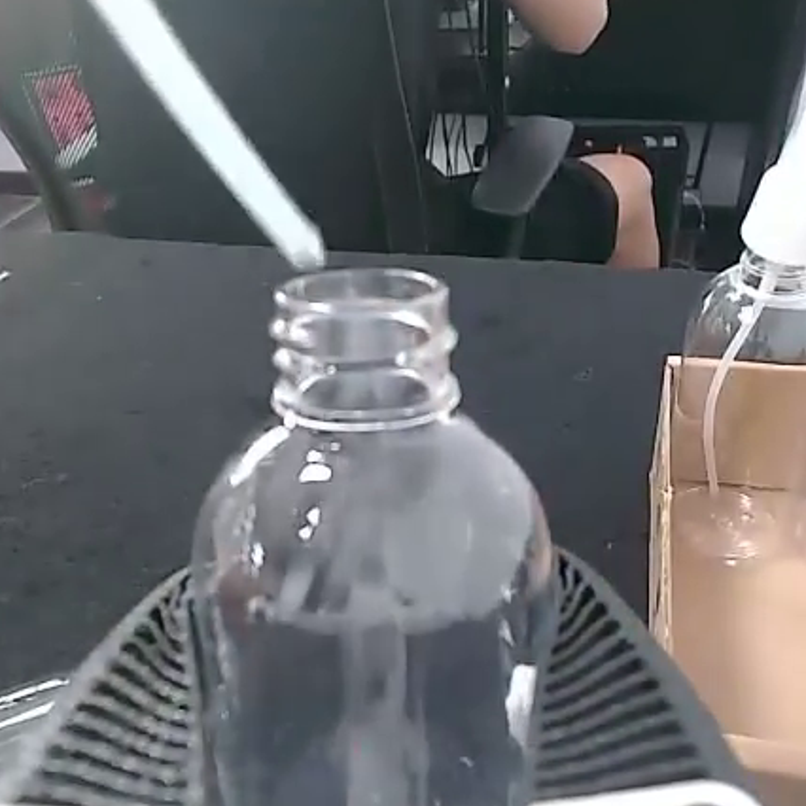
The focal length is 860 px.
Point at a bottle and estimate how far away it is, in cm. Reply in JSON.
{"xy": [373, 564], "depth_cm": 9.5}
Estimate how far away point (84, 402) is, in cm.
42.9
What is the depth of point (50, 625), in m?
0.318
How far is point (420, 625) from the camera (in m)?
0.095
